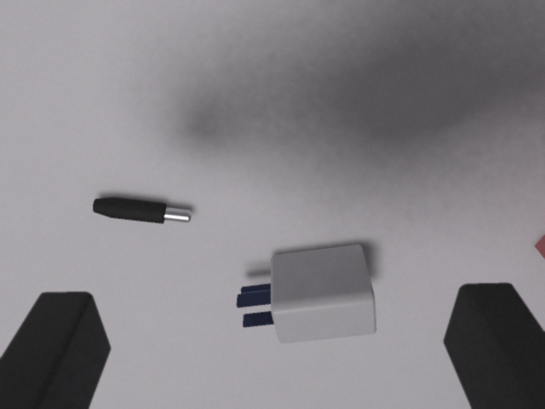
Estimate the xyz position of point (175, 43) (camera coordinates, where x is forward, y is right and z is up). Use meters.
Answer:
(0.139, -0.032, 0.053)

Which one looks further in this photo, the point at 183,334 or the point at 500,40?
the point at 183,334

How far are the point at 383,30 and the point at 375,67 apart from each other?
0.040 ft

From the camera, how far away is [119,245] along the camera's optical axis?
0.189 m

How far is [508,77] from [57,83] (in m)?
0.156

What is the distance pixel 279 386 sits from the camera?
25.2 cm

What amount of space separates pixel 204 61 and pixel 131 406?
22.3 centimetres

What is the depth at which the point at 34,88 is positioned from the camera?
0.148 metres

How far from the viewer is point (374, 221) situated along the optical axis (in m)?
0.181

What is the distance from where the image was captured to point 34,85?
0.483 feet

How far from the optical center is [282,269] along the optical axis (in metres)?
0.180

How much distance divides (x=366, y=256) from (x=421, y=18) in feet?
0.334

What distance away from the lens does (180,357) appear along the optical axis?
236 millimetres

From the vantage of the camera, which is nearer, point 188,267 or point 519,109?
point 519,109

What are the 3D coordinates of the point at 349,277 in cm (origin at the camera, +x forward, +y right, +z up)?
(17.0, 3.1, -2.9)

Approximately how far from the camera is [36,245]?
189 millimetres

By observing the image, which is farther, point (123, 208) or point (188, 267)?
point (188, 267)
